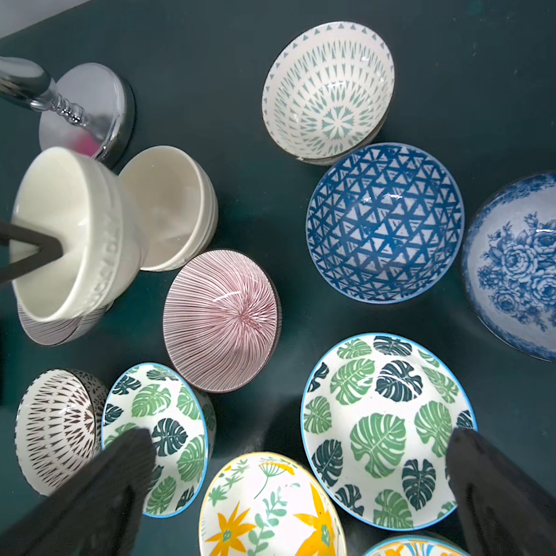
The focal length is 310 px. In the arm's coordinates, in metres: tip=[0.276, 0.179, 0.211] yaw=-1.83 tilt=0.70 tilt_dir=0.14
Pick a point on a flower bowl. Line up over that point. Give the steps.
Flower bowl: at (383, 398)
Going straight down, the gripper lands at: (362, 376)
Offset right in the picture ≈ 0.018 m
Offset up in the picture ≈ -0.016 m
Picture right, in the arm's axes = (cos(yaw), sin(yaw)) = (cos(-1.83), sin(-1.83)) = (-0.256, -0.967)
Picture up, in the arm's axes = (-sin(yaw), cos(yaw)) = (0.967, -0.256)
Move = offset right × picture right + offset up × picture up = 0.018 × (-0.256, -0.967) + (-0.016) × (0.967, -0.256) = (-0.020, -0.013) m
Goal = tip + move = (0.276, 0.179) + (-0.020, -0.013) = (0.256, 0.166) m
Length of the move = √((-0.020)² + (-0.013)²) = 0.024 m
Lined up before the move (within 0.02 m)? 0.024 ≥ 0.02, so no
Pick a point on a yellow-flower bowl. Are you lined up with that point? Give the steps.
Yellow-flower bowl: at (266, 510)
Going straight down, the gripper lands at: (362, 376)
Offset right in the picture ≈ -0.091 m
Offset up in the picture ≈ -0.117 m
Picture right, in the arm's axes = (cos(yaw), sin(yaw)) = (cos(-1.83), sin(-1.83)) = (-0.256, -0.967)
Picture up, in the arm's axes = (-sin(yaw), cos(yaw)) = (0.967, -0.256)
Move = offset right × picture right + offset up × picture up = -0.091 × (-0.256, -0.967) + (-0.117) × (0.967, -0.256) = (-0.090, 0.118) m
Goal = tip + move = (0.276, 0.179) + (-0.090, 0.118) = (0.186, 0.297) m
Length of the move = √((-0.090)² + 0.118²) = 0.148 m
Lined up (within 0.02 m)? 0.148 ≥ 0.02, so no
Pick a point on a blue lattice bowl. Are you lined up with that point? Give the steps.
Blue lattice bowl: at (383, 221)
Going straight down, the gripper lands at: (362, 376)
Offset right in the picture ≈ 0.025 m
Offset up in the picture ≈ 0.126 m
Picture right, in the arm's axes = (cos(yaw), sin(yaw)) = (cos(-1.83), sin(-1.83)) = (-0.256, -0.967)
Picture up, in the arm's axes = (-sin(yaw), cos(yaw)) = (0.967, -0.256)
Move = offset right × picture right + offset up × picture up = 0.025 × (-0.256, -0.967) + 0.126 × (0.967, -0.256) = (0.115, -0.056) m
Goal = tip + move = (0.276, 0.179) + (0.115, -0.056) = (0.391, 0.123) m
Length of the move = √(0.115² + (-0.056)²) = 0.128 m
Lined up (within 0.02 m)? 0.128 ≥ 0.02, so no
